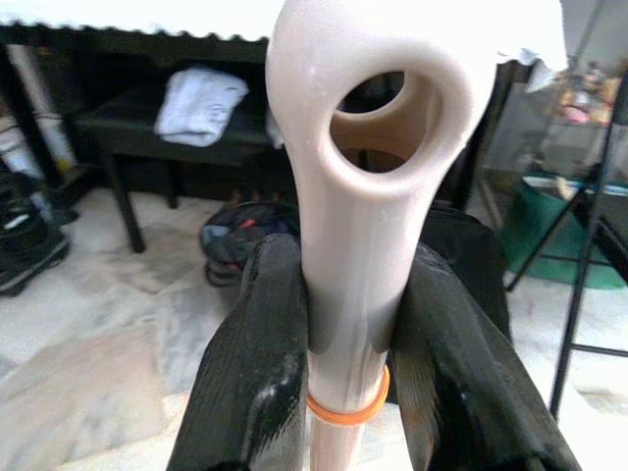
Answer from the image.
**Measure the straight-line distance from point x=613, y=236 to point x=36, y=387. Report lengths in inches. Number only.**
48.5

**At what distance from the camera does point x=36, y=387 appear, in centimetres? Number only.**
86.4

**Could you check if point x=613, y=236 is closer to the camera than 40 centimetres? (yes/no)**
no

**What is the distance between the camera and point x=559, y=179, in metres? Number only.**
1.185

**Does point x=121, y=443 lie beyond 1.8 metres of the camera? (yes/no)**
no

